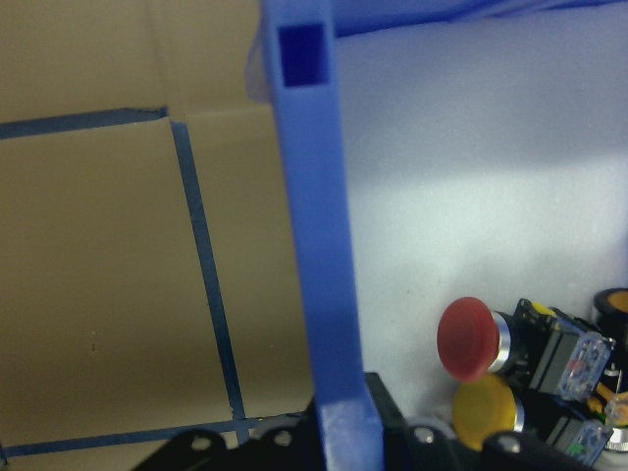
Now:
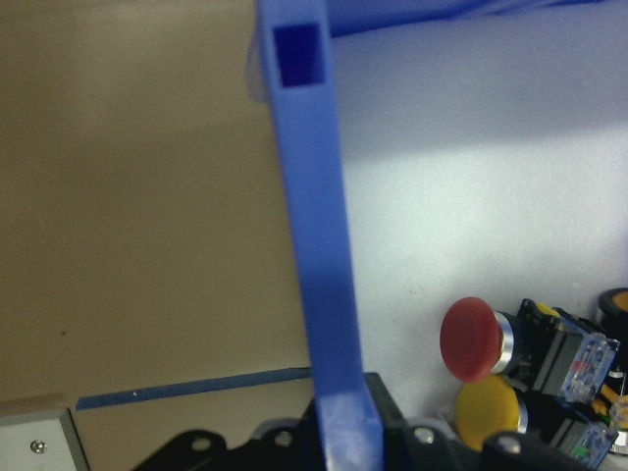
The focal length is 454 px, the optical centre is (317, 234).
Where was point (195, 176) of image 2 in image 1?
out of view
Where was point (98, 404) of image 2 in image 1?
out of view
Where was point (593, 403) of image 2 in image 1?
moved
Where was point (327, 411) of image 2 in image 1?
moved
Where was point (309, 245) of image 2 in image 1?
moved
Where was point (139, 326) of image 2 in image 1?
out of view
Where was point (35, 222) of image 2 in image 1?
out of view
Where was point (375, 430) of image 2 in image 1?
moved
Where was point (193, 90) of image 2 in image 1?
out of view
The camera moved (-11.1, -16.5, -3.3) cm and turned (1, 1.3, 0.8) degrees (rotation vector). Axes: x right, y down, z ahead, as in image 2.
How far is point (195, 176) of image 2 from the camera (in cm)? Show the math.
In image 1: out of view, so can't triangulate
Depth: about 28.4 cm
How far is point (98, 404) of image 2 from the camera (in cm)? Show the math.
In image 1: out of view, so can't triangulate
Depth: about 32.1 cm
